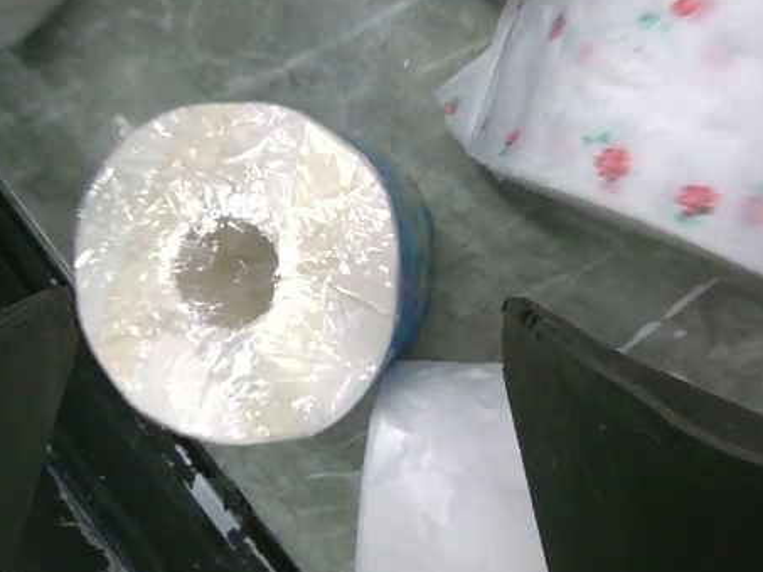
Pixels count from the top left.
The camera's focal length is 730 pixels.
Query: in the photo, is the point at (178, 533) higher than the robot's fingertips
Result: no
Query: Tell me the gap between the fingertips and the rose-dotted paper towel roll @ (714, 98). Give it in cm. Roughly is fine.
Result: 13
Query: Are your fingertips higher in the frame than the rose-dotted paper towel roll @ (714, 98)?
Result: no
